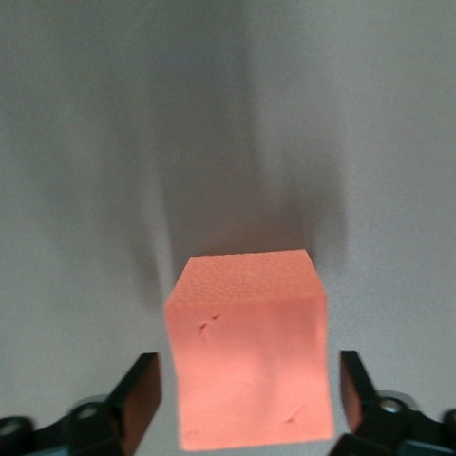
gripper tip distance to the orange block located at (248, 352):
32 mm.
